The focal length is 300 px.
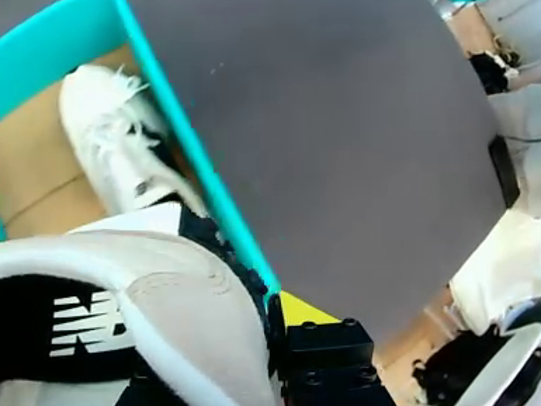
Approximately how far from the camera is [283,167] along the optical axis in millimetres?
396

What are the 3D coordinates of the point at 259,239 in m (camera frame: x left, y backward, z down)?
(0.014, -0.385, 0.048)

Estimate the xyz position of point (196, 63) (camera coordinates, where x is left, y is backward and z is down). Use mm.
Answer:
(102, -369, -191)

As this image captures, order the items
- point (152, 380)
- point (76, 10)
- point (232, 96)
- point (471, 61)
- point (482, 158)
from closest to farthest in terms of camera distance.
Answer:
point (152, 380)
point (76, 10)
point (232, 96)
point (482, 158)
point (471, 61)

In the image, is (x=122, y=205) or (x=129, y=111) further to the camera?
(x=129, y=111)

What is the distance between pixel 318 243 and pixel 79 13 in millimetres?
419

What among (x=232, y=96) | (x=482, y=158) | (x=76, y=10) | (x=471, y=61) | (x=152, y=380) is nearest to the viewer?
(x=152, y=380)

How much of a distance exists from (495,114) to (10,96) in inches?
36.45

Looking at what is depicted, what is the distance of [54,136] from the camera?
31.0cm

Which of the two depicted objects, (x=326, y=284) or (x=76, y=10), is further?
(x=326, y=284)

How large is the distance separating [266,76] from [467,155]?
421mm

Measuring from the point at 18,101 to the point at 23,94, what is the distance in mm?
15

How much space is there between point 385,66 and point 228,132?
303 mm

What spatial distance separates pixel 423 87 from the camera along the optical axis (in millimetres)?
472

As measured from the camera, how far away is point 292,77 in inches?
15.93

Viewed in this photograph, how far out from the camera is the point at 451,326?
47.98 inches

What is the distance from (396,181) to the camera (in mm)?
444

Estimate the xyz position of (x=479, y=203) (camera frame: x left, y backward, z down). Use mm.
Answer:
(-429, -500, 9)

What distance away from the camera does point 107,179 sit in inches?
9.80

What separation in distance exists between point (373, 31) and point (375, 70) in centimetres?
8.6

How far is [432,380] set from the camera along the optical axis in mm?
813

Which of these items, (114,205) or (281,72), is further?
(281,72)

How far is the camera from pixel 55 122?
31.0 centimetres
